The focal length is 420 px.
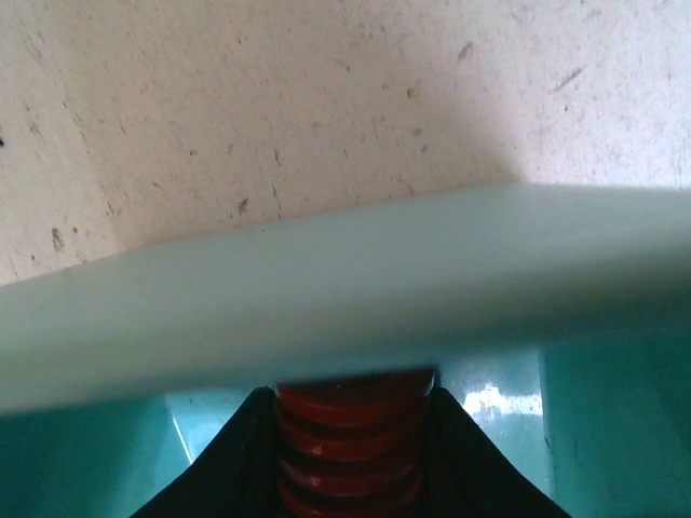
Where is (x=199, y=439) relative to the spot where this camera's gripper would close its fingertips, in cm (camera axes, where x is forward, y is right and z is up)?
(1.2, -4.0, -1.2)

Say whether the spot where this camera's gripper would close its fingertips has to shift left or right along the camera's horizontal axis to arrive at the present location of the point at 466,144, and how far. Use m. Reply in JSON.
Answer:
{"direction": "right", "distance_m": 0.022}

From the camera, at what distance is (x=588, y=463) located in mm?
84

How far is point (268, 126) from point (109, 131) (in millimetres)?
35

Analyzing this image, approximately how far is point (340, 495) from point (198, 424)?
48 millimetres

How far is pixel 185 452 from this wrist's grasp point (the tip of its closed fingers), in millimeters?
49

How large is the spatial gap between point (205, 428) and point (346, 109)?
84 millimetres

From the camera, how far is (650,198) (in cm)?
7.9

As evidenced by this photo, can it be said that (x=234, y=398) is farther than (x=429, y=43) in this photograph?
Yes

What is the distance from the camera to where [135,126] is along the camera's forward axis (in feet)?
0.287

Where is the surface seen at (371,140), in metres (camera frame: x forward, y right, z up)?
(0.083, 0.004, 0.024)

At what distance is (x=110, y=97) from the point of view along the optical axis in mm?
86

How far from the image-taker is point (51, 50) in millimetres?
85

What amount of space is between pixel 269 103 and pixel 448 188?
0.130 feet

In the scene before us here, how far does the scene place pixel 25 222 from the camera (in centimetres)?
9.7

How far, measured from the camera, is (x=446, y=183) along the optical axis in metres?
0.085

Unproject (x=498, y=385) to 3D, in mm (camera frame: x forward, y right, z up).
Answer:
(94, 33, -27)

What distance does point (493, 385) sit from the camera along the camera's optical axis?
94 mm

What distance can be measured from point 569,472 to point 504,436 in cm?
1.5

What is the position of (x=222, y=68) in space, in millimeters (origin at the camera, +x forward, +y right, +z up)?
(82, -25, 38)

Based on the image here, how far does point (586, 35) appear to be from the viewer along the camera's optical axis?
74mm

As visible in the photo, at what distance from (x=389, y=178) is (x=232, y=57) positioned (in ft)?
0.126

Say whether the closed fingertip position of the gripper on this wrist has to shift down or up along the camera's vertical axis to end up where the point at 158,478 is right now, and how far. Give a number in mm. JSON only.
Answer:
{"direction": "down", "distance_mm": 18}

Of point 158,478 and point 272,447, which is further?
point 158,478

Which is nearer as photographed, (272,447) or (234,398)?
(272,447)
